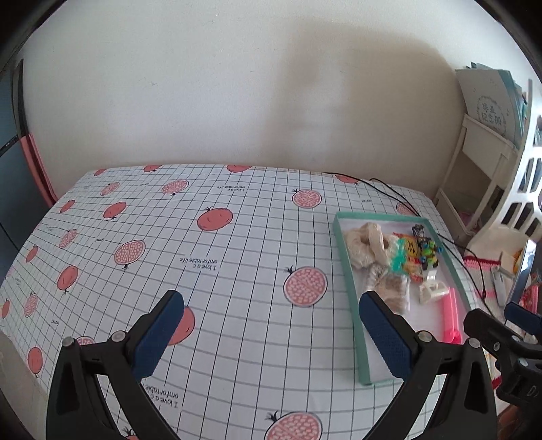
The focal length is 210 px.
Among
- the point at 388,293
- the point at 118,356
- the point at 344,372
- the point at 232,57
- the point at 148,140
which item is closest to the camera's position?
the point at 118,356

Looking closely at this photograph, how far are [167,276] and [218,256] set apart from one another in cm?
9.2

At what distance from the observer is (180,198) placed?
0.442 metres

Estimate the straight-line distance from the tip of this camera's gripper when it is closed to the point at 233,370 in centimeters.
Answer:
16.4

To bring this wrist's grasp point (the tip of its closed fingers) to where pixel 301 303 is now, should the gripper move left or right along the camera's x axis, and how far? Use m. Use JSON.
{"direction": "right", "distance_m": 0.046}

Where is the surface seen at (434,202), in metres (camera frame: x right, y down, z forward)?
(0.568, -0.104, 0.543)

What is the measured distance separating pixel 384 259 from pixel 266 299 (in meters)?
0.189

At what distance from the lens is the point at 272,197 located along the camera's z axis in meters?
0.437

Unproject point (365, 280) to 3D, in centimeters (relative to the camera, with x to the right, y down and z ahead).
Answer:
(14.9, 7.4, 29.2)

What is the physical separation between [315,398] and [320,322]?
106 mm

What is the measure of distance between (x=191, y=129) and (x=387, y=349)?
2.027 feet

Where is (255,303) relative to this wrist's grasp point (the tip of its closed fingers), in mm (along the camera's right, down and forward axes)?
(-19, 64, 149)

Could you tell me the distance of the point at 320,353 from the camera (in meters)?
0.228

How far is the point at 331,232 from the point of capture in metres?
0.370

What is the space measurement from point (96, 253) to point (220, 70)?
515 millimetres

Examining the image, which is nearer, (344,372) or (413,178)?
(344,372)

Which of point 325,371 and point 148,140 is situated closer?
point 325,371

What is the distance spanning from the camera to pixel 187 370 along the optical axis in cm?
20.6

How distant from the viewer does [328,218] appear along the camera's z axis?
1.301ft

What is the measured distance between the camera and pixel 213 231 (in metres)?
0.372

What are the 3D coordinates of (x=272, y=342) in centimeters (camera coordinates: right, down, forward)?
(0.5, 14.0, 24.1)

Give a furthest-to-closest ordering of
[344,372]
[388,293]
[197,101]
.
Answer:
1. [197,101]
2. [388,293]
3. [344,372]

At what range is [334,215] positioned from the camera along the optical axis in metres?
0.404

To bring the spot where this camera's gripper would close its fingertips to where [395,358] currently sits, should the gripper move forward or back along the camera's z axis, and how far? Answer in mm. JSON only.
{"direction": "back", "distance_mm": 68}

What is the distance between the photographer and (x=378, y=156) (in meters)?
0.504

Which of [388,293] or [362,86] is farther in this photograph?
[362,86]

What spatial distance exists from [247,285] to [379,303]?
0.758 ft
